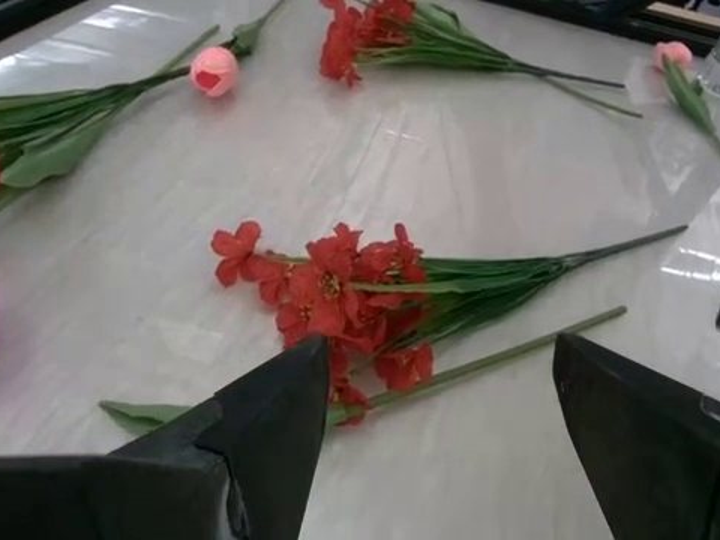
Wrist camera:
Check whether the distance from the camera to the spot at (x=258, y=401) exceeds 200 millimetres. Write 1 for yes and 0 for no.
0
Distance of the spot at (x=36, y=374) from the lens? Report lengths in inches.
8.6
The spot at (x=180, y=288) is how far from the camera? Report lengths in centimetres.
25.4
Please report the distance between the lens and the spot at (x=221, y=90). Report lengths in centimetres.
36.0
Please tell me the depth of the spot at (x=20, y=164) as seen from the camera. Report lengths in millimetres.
262
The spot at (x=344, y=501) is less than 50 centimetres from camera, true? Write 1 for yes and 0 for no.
1
